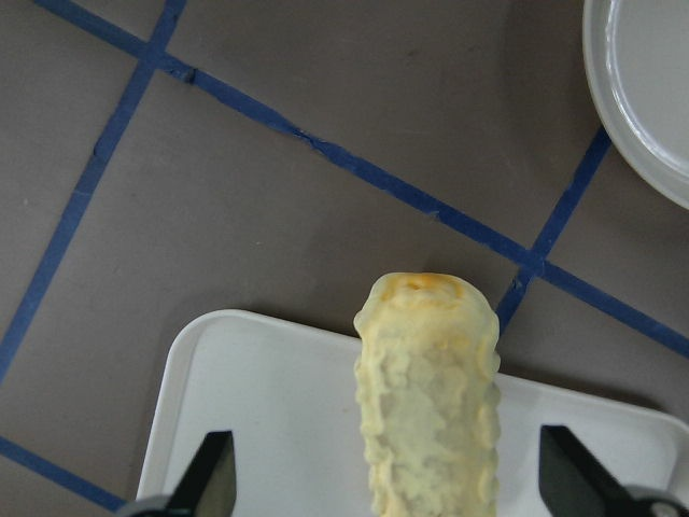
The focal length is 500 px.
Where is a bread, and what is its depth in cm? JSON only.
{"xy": [426, 325], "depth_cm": 22.4}
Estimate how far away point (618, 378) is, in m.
0.28
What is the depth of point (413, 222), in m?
0.27
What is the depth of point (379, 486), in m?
0.25
